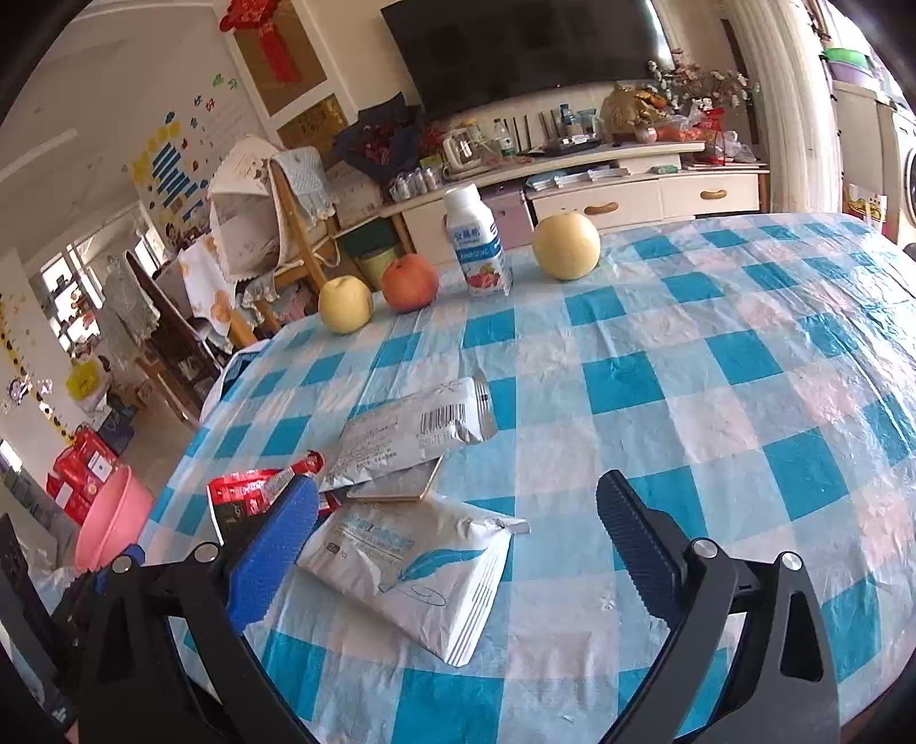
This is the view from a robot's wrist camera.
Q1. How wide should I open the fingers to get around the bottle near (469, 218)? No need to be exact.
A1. That'd be about 5 centimeters.

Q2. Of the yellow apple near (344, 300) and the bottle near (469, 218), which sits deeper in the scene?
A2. The yellow apple, by depth.

